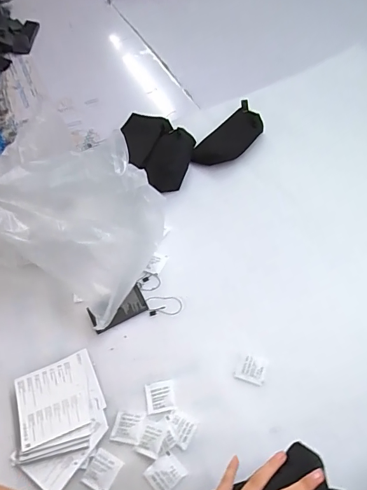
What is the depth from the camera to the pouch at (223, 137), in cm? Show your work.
Edge pixels: (202, 165), (256, 112)
Actual size across the view ≈ 16.8 cm
Size in pixels = √((256 - 202)² + (165 - 112)²) = 76 px
Focal length ≈ 400 px
Distance from the camera = focal length · actual size / size in pixels = 400 · 16.8 / 76 = 88.4 cm
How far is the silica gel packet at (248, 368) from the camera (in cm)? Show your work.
Edge pixels: (234, 368), (265, 377)
Actual size across the view ≈ 4.6 cm
Size in pixels = √((265 - 234)² + (377 - 368)²) = 32 px
Distance from the camera = focal length · actual size / size in pixels = 400 · 4.6 / 32 = 57.5 cm
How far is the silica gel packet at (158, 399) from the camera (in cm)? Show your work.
Edge pixels: (158, 381), (161, 413)
Actual size across the view ≈ 4.5 cm
Size in pixels = √((161 - 158)² + (413 - 381)²) = 32 px
Distance from the camera = focal length · actual size / size in pixels = 400 · 4.5 / 32 = 56.2 cm
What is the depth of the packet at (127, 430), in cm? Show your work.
Edge pixels: (132, 412), (123, 443)
Actual size across the view ≈ 4.4 cm
Size in pixels = √((132 - 123)² + (443 - 412)²) = 32 px
Distance from the camera = focal length · actual size / size in pixels = 400 · 4.4 / 32 = 55.0 cm
